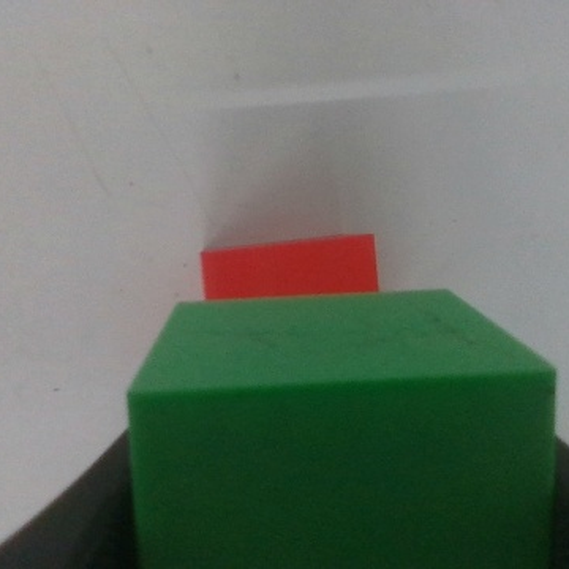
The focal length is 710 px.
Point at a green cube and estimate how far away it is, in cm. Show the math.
Position in the image: (343, 416)
Edges: (130, 429), (553, 429)
Span in pixels = 553 - 130 = 423 px
True span ≈ 5.9 cm
Depth = focal length * true span / span in pixels = 710 * 5.9 / 423 = 9.9 cm
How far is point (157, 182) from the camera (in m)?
0.25
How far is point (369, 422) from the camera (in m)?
0.10
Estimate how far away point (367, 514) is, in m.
0.10
